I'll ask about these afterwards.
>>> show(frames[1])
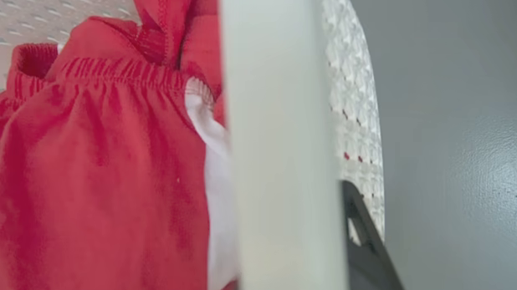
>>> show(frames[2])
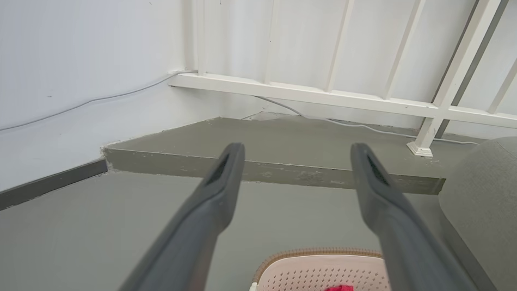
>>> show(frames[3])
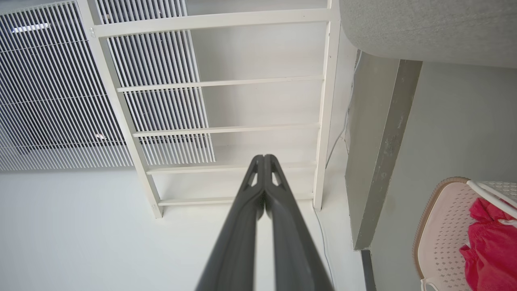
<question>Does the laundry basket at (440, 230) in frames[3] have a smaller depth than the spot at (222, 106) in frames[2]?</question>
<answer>Yes.</answer>
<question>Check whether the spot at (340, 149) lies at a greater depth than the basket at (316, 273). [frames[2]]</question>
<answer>Yes.</answer>
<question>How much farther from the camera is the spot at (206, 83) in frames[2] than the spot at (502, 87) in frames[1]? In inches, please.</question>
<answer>23.7</answer>
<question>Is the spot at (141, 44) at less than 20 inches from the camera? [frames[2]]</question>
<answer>No.</answer>
